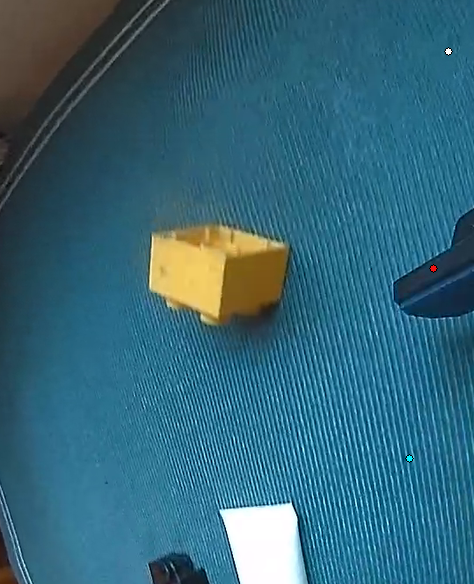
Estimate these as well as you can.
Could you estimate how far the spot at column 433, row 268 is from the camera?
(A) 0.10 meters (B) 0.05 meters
(A)

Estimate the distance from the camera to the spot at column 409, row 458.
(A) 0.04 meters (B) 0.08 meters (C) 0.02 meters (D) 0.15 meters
(D)

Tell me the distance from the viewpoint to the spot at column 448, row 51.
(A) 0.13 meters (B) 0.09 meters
(A)

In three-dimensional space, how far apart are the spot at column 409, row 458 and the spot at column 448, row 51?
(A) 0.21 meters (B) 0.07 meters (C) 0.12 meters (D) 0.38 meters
(C)

